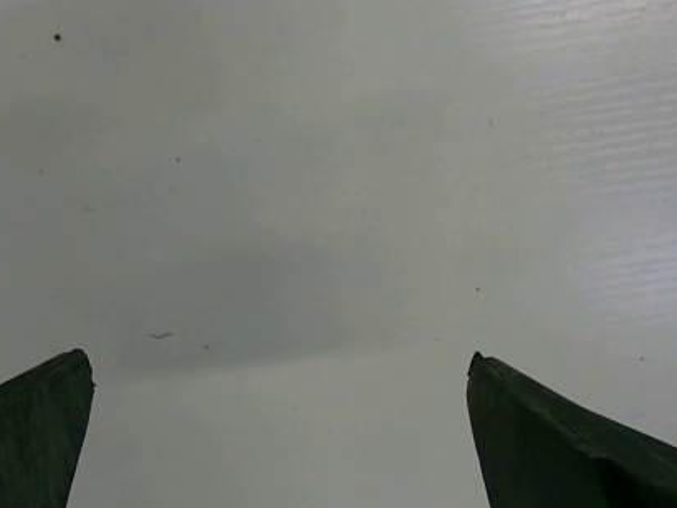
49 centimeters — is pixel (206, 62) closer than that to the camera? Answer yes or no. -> yes
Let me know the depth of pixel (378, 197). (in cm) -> 25.0 centimeters
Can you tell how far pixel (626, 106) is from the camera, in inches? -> 9.2 inches
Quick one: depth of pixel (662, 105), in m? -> 0.232 meters
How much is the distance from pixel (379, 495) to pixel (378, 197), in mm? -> 146 millimeters
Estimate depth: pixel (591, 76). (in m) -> 0.229 meters
